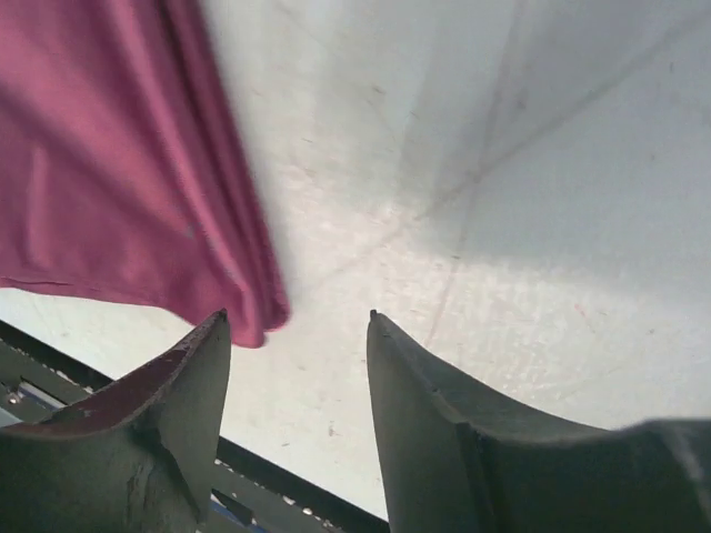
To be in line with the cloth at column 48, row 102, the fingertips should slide 10.8 centimeters left.
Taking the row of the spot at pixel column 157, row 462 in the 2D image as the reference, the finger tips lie above it.
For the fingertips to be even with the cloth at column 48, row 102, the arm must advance 10.4 centimeters.
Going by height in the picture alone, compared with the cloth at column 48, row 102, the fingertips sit lower.
